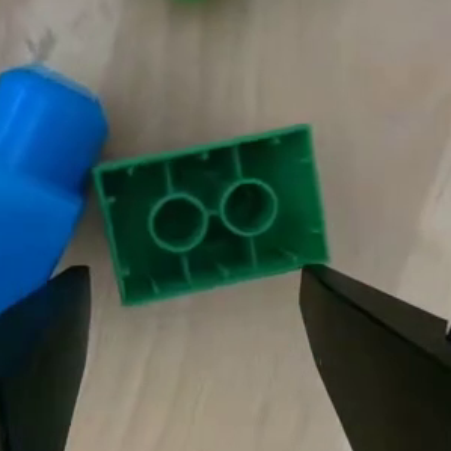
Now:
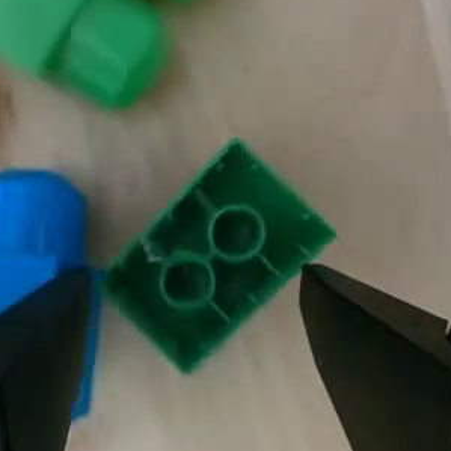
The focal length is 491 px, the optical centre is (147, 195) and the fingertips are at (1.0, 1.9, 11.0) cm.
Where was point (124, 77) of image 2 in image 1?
out of view
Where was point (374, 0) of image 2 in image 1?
[441, 32]
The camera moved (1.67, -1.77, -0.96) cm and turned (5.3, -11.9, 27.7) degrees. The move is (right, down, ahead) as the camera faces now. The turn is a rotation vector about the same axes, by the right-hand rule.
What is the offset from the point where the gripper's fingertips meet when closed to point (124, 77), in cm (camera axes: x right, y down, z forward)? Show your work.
In image 1: out of view, so can't triangulate
Depth by eye ~ 10.7 cm
Right of the camera = (x - centre x) * depth / focal length = (124 - 147) * 10.7 / 491 = -0.5 cm
Down from the camera = (y - centre y) * depth / focal length = (77 - 195) * 10.7 / 491 = -2.6 cm
From the fingertips = (right, down, depth) - fingertips = (-0.5, -2.6, 10.7) - (1.0, 1.9, 11.0) = (-1.5, -4.5, -0.3) cm
Would the fingertips close on that exact spot? no
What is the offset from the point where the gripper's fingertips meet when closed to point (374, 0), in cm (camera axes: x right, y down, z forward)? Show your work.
In image 1: (441, 32)
Lens distortion: small
With the camera's turn undone = (441, 32) rotated by (-5.3, 11.9, -27.7) degrees = (462, -92)
Shift in y = -92 - 0 = -92 px
Pixels from centre = -92 - 195 = -287 px
Depth = (focal length * move down - pixels from centre * move ahead) / shift = (491 * (-1.77) - (-287) * (-0.96)) / (-92) = (-869.07 - 275.52) / (-92) = -1144.59 / (-92) = 12.4 cm
Right of the camera = (x - centre x) * depth / focal length = (374 - 147) * 12.4 / 491 = 5.7 cm
Down from the camera = (y - centre y) * depth / focal length = (0 - 195) * 12.4 / 491 = -4.9 cm
From the fingertips = (right, down, depth) - fingertips = (5.7, -4.9, 12.4) - (1.0, 1.9, 11.0) = (4.7, -6.8, 1.4) cm
Would the fingertips close on that exact spot? no
